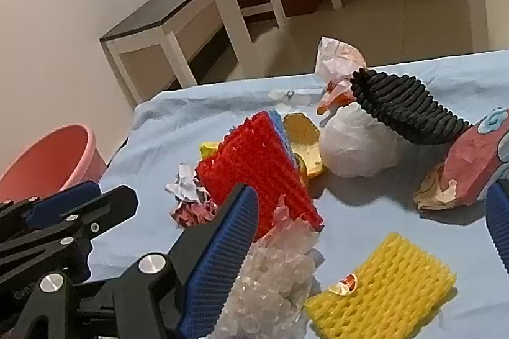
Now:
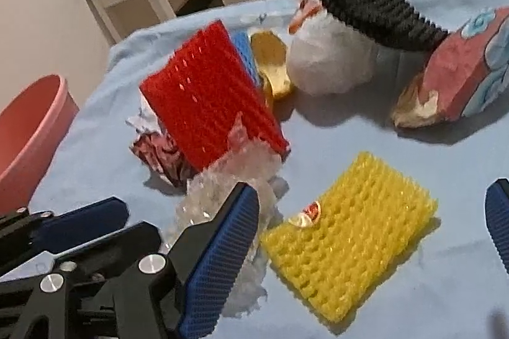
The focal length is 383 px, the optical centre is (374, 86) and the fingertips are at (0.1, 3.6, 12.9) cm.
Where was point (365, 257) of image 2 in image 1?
[396, 320]
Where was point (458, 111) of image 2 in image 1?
[473, 197]
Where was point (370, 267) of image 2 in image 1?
[401, 328]
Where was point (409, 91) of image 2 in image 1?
[431, 179]
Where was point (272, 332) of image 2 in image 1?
out of view
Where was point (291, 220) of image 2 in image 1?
[331, 289]
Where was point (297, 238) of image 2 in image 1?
[337, 304]
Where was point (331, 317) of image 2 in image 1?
out of view
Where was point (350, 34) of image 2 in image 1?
[380, 127]
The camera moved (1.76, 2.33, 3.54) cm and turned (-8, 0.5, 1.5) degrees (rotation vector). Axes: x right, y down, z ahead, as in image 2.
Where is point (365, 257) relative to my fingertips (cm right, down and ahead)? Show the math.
Same point in image 1: (396, 320)
Lens distortion: too large to triangulate
Depth ~ 16.2 cm
Right of the camera ~ -0.4 cm
Down from the camera ~ 7.8 cm
Offset = (right, down, depth) - fingertips = (-0.4, 7.8, 16.2) - (0.1, 3.6, 12.9) = (-0.5, 4.2, 3.3) cm
Between the fingers? no
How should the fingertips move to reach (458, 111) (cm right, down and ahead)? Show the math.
Same point in image 1: (473, 197)
Lens distortion: too large to triangulate
Depth ~ 21.5 cm
Right of the camera = (x - centre x) * depth / focal length = (458 - 374) * 21.5 / 383 = 4.7 cm
Down from the camera = (y - centre y) * depth / focal length = (111 - 86) * 21.5 / 383 = 1.4 cm
Offset = (right, down, depth) - fingertips = (4.7, 1.4, 21.5) - (0.1, 3.6, 12.9) = (4.6, -2.2, 8.6) cm
Between the fingers? no
